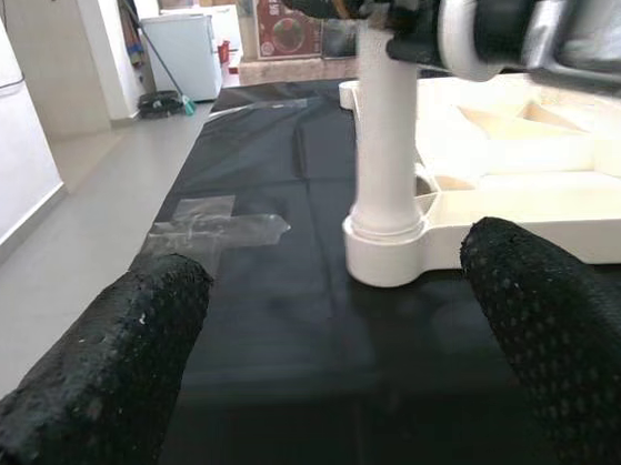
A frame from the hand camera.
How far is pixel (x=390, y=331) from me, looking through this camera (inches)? 9.8 in.
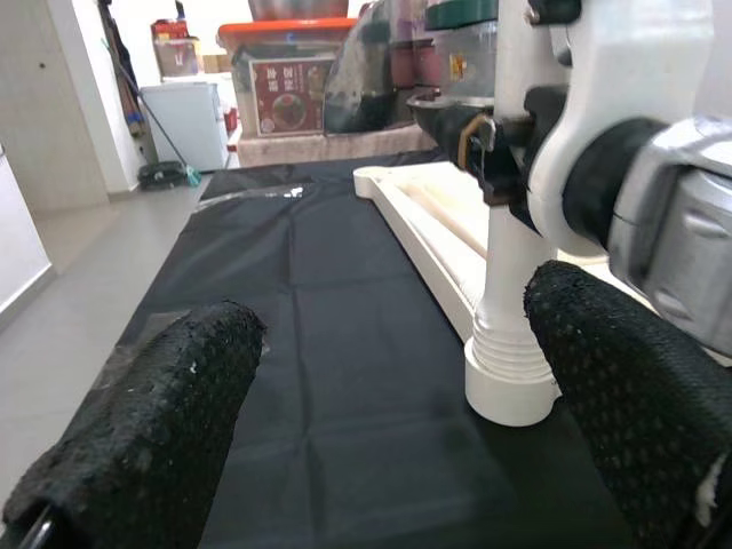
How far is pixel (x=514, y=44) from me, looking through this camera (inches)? 6.9 in.
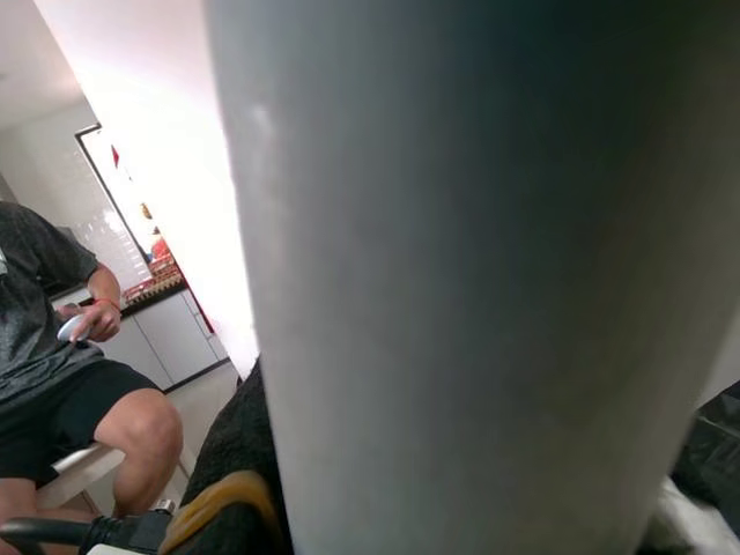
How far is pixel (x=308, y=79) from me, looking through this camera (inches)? 2.2 in.
